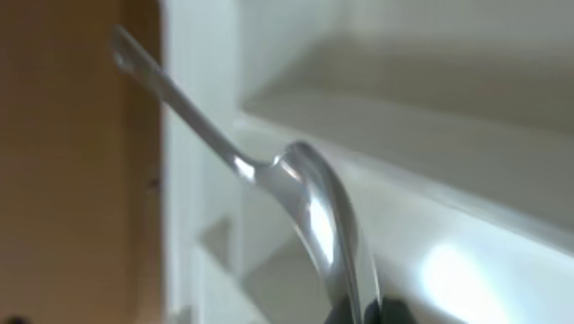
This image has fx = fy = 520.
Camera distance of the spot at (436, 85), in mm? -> 214 mm.
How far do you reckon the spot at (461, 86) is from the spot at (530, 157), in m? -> 0.049 m.
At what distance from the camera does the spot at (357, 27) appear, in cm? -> 26.8 cm.
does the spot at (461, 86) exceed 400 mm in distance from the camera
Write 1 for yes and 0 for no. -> 0
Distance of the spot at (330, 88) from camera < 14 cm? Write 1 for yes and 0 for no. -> 0
